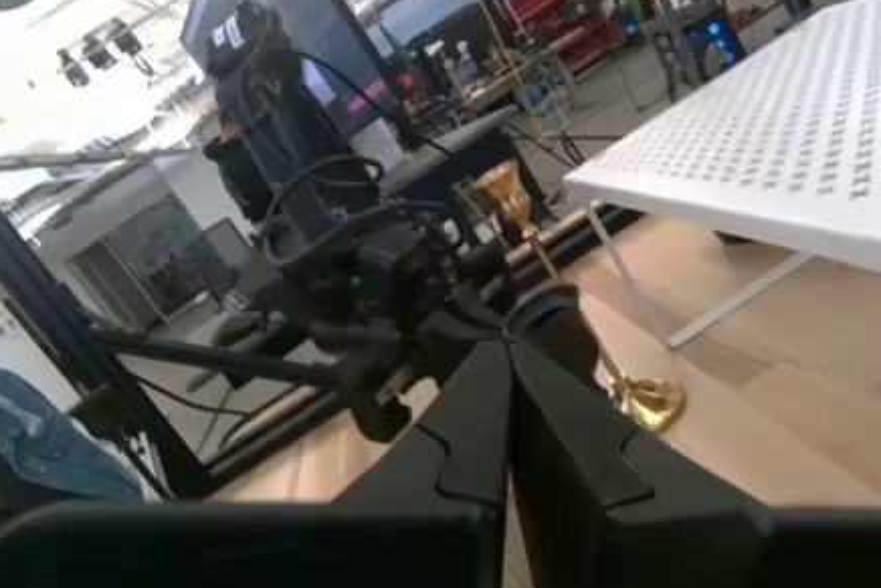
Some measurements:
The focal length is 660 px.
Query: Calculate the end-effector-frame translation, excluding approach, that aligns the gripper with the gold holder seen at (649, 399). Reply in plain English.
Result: Lining the jaws up with the gold holder requires a translation of 12.8 cm right and 19.4 cm down.
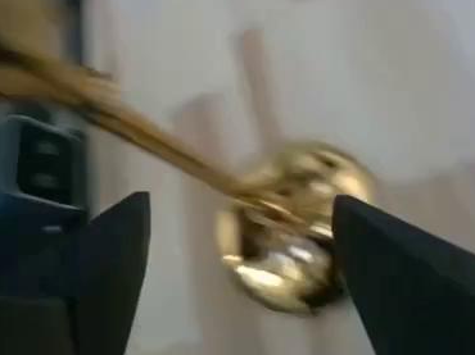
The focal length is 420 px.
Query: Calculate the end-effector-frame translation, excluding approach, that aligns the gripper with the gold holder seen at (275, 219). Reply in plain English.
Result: Lining the jaws up with the gold holder seen at (275, 219) requires a translation of 1.7 cm right and 3.1 cm down.
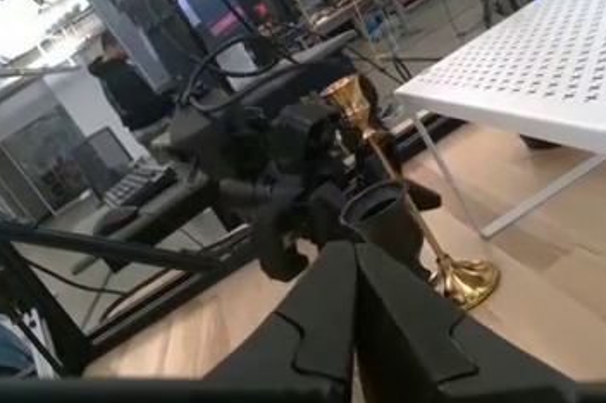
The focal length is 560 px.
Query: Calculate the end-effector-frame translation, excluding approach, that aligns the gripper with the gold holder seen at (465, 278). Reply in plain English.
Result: Lining the jaws up with the gold holder requires a translation of 12.0 cm right and 18.2 cm down.
